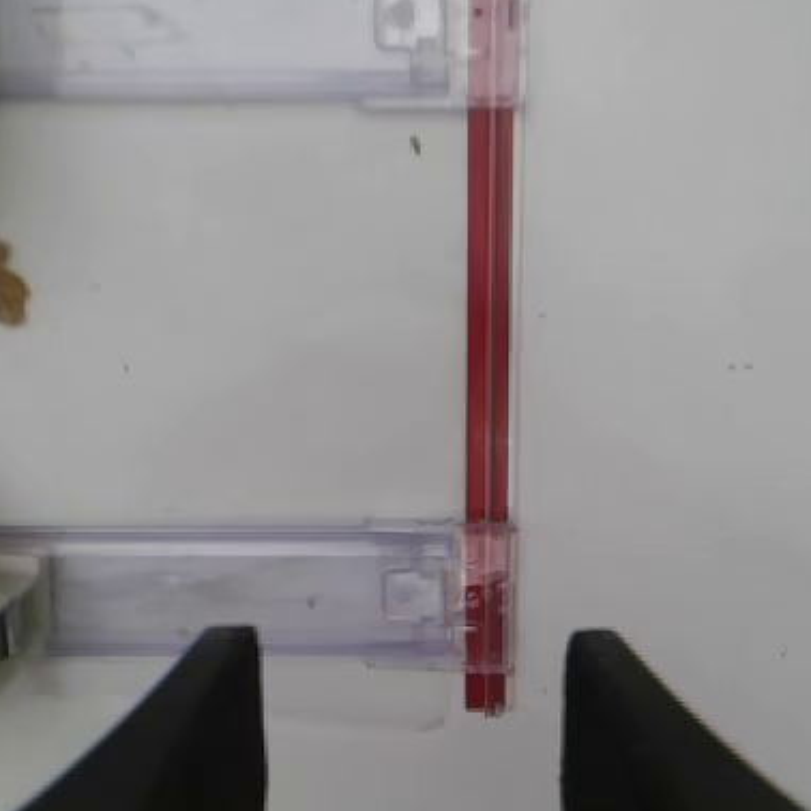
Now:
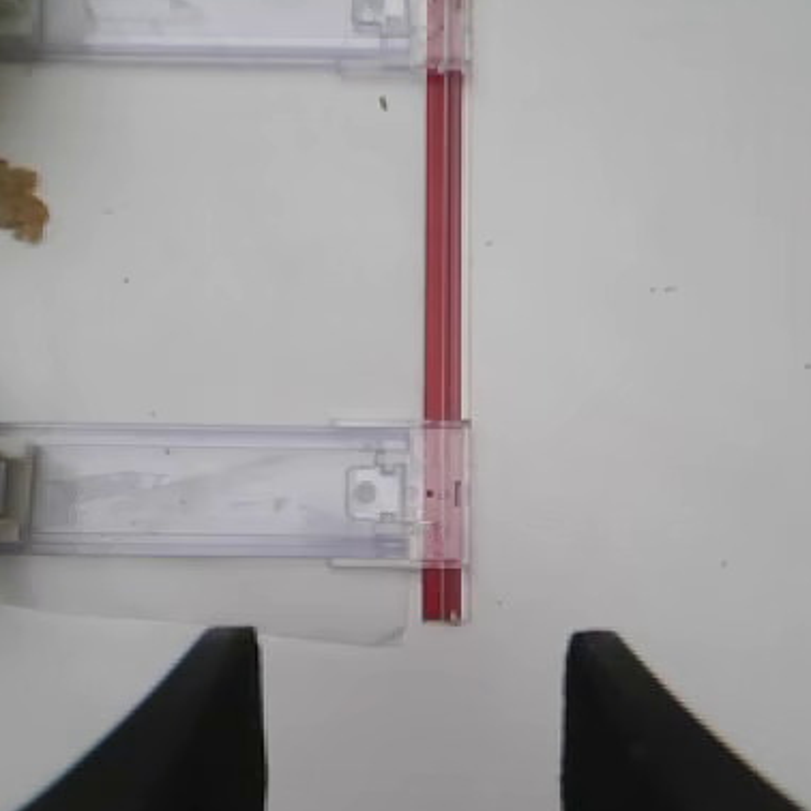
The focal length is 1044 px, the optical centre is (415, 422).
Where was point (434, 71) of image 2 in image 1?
[478, 108]
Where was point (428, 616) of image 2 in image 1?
[470, 706]
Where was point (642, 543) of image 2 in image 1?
[696, 638]
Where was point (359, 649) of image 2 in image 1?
[399, 737]
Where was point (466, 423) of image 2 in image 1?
[513, 528]
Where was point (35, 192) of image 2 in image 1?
[8, 265]
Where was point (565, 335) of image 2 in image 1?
[624, 423]
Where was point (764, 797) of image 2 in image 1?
on the gripper
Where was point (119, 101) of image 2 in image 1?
[93, 151]
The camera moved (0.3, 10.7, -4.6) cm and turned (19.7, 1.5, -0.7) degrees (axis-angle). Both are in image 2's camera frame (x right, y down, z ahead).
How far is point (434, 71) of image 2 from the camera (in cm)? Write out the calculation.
Same point in image 1: (478, 108)
Lens distortion: small
Corrected for the turn = (478, 108) rotated by (-19.7, -1.5, 0.7) degrees = (450, 477)
Shift in y = 477 - 71 = 406 px
Pixels from centre = 477 - 422 = 55 px
Depth = (focal length × move down - pixels from centre × move ahead) / shift = (1044 × 10.7 - 55 × (-4.6)) / 406 = (11170.8 - (-253)) / 406 = 11423.8 / 406 = 28.1 cm
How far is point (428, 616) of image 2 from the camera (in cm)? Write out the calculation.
Same point in image 1: (470, 706)
Lens distortion: small
Corrected for the turn = (470, 706) rotated by (-19.7, -1.5, 0.7) degrees = (443, 1151)
Shift in y = 1151 - 616 = 535 px
Pixels from centre = 1151 - 422 = 729 px
Depth = (focal length × move down - pixels from centre × move ahead) / shift = (1044 × 10.7 - 729 × (-4.6)) / 535 = (11170.8 - (-3353.4)) / 535 = 14524.2 / 535 = 27.1 cm
